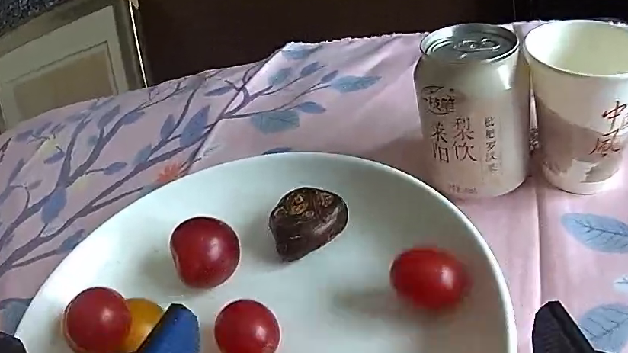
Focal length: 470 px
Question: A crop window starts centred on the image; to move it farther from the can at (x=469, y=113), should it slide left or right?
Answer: left

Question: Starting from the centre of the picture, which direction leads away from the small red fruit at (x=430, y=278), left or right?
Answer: left

